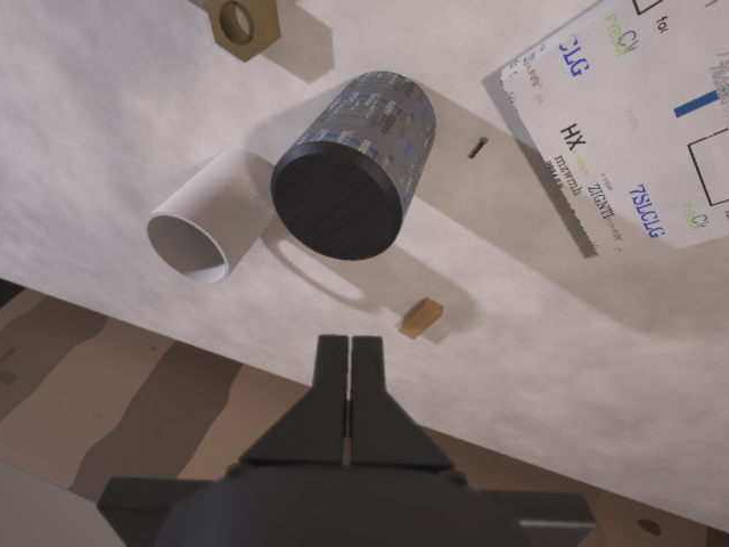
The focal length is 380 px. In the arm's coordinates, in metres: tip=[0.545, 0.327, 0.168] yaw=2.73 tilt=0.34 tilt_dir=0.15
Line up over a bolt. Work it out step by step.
Bolt: pixel (478, 147)
Where the gripper would land: (448, 98)
Error right in the image ≈ 0.027 m
Error up in the image ≈ -0.027 m
Image right, in the arm's axes = (cos(yaw), sin(yaw)) = (cos(2.73), sin(2.73)) = (-0.916, 0.400)
Image up, in the arm's axes = (-sin(yaw), cos(yaw)) = (-0.400, -0.916)
Move = error right × image right + error up × image up = 0.027 × (-0.916, 0.400) + (-0.027) × (-0.400, -0.916) = (-0.014, 0.036) m
Goal = tip + move = (0.545, 0.327) + (-0.014, 0.036) = (0.531, 0.363) m
Distance to move = √((-0.014)² + 0.036²) = 0.039 m
Already lined up (within 0.02 m)? 0.039 ≥ 0.02, so no
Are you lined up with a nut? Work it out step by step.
Nut: pixel (234, 31)
Where the gripper would land: (448, 98)
Error right in the image ≈ -0.146 m
Error up in the image ≈ 0.026 m
Image right, in the arm's axes = (cos(yaw), sin(yaw)) = (cos(2.73), sin(2.73)) = (-0.916, 0.400)
Image up, in the arm's axes = (-sin(yaw), cos(yaw)) = (-0.400, -0.916)
Move = error right × image right + error up × image up = -0.146 × (-0.916, 0.400) + 0.026 × (-0.400, -0.916) = (0.123, -0.082) m
Goal = tip + move = (0.545, 0.327) + (0.123, -0.082) = (0.668, 0.245) m
Distance to move = √(0.123² + (-0.082)²) = 0.148 m
Lined up (within 0.02 m)? 0.148 ≥ 0.02, so no
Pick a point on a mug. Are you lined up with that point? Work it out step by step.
Mug: pixel (219, 212)
Where the gripper would land: (448, 98)
Error right in the image ≈ -0.141 m
Error up in the image ≈ -0.075 m
Image right, in the arm's axes = (cos(yaw), sin(yaw)) = (cos(2.73), sin(2.73)) = (-0.916, 0.400)
Image up, in the arm's axes = (-sin(yaw), cos(yaw)) = (-0.400, -0.916)
Move = error right × image right + error up × image up = -0.141 × (-0.916, 0.400) + (-0.075) × (-0.400, -0.916) = (0.159, 0.012) m
Goal = tip + move = (0.545, 0.327) + (0.159, 0.012) = (0.704, 0.339) m
Distance to move = √(0.159² + 0.012²) = 0.159 m
Lined up (within 0.02 m)? 0.159 ≥ 0.02, so no
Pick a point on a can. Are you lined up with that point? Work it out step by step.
Can: pixel (357, 168)
Where the gripper would land: (448, 98)
Error right in the image ≈ -0.027 m
Error up in the image ≈ 0.005 m, after correcting for the viewing angle (in raw pixels, the point is below the landing spot)
Image right, in the arm's axes = (cos(yaw), sin(yaw)) = (cos(2.73), sin(2.73)) = (-0.916, 0.400)
Image up, in the arm's axes = (-sin(yaw), cos(yaw)) = (-0.400, -0.916)
Move = error right × image right + error up × image up = -0.027 × (-0.916, 0.400) + 0.005 × (-0.400, -0.916) = (0.023, -0.015) m
Goal = tip + move = (0.545, 0.327) + (0.023, -0.015) = (0.568, 0.312) m
Distance to move = √(0.023² + (-0.015)²) = 0.027 m
Lined up (within 0.02 m)? 0.027 ≥ 0.02, so no
